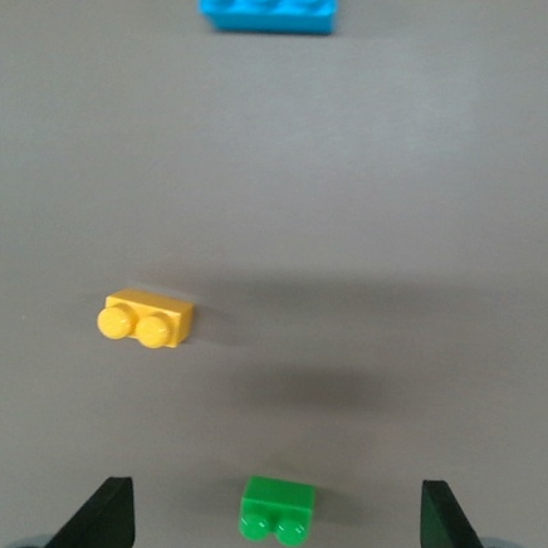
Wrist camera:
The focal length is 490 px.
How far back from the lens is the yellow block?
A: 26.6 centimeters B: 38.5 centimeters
B
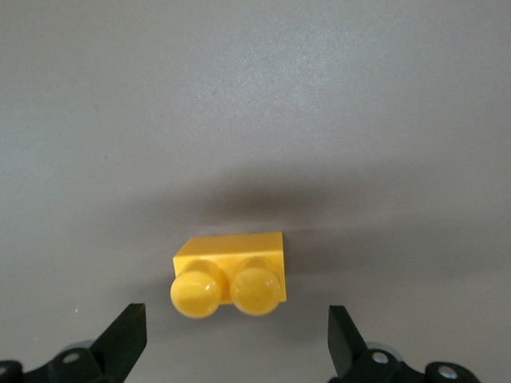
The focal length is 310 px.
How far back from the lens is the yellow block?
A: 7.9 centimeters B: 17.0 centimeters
B
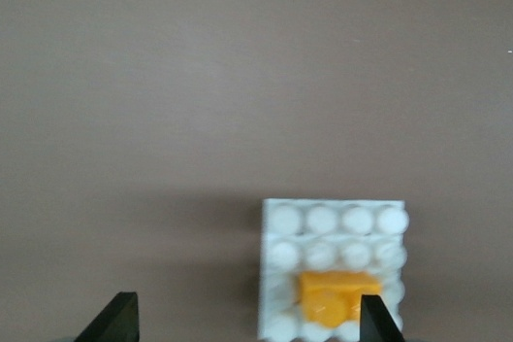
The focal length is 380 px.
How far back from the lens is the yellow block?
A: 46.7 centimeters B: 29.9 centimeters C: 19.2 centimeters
B
